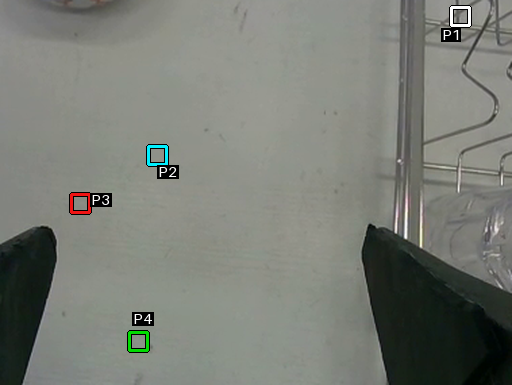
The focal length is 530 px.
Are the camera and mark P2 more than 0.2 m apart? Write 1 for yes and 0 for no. 1
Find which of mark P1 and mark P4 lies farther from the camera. mark P1
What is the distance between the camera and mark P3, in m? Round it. 0.36
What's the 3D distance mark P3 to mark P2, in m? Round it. 0.06
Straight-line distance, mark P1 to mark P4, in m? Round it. 0.34
